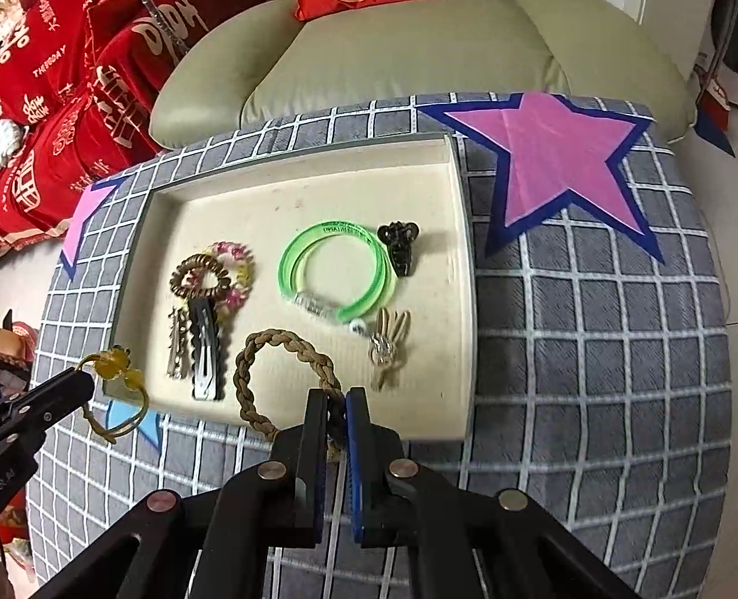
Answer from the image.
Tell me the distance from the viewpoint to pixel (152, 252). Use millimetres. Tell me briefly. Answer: Maybe 306 mm.
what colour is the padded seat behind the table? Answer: olive green
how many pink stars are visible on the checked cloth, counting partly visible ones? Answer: two
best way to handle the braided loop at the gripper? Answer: Pinch one side of the braid firmly and lift it slowly so it doesn't snag the other items.
